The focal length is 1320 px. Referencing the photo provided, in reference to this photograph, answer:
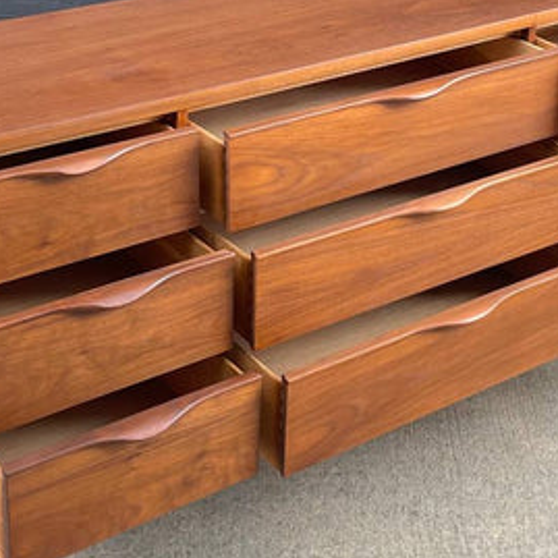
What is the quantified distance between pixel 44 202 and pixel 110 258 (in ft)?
0.95

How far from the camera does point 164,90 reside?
5.10ft

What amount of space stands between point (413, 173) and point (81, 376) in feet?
1.70

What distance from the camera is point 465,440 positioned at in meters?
1.99

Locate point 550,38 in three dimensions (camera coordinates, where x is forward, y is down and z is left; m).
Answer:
(2.10, -0.39, -0.44)

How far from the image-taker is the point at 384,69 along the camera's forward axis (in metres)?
1.93

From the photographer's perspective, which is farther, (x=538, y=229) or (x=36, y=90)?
(x=538, y=229)

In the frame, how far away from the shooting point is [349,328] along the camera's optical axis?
1.84 meters

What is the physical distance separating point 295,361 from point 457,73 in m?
0.43

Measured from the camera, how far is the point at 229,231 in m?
1.57

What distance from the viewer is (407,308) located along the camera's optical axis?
6.21 ft

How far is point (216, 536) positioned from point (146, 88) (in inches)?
24.4

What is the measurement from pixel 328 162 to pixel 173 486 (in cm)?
43

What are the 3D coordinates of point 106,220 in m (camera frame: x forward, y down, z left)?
(1.49, -0.07, 0.19)

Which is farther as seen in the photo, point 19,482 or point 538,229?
point 538,229

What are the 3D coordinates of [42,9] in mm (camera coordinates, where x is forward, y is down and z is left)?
(2971, -611, 537)

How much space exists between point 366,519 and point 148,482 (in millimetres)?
397

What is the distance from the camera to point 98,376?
1.52 metres

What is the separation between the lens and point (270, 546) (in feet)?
5.85

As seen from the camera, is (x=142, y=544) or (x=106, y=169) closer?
(x=106, y=169)

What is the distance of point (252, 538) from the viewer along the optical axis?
1798 mm
